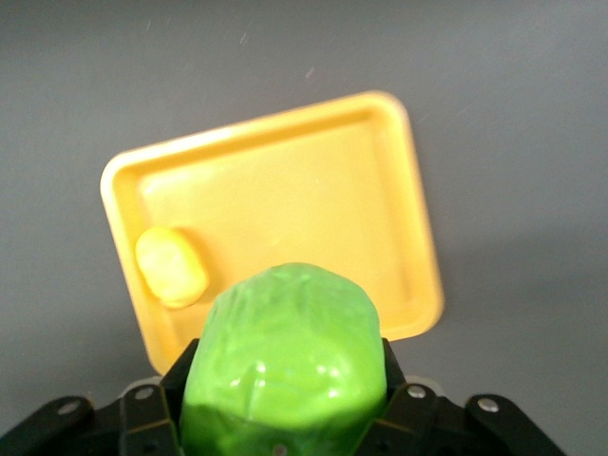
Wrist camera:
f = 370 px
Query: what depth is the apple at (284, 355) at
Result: Maybe 12.4 centimetres.
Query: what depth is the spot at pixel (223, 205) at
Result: Maybe 41.5 centimetres.
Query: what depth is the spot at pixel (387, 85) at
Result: Maybe 40.0 centimetres.
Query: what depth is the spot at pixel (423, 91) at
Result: Maybe 40.0 centimetres.
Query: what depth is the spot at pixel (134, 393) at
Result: Maybe 11.3 centimetres.
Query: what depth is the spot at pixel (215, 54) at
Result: Maybe 39.9 centimetres.
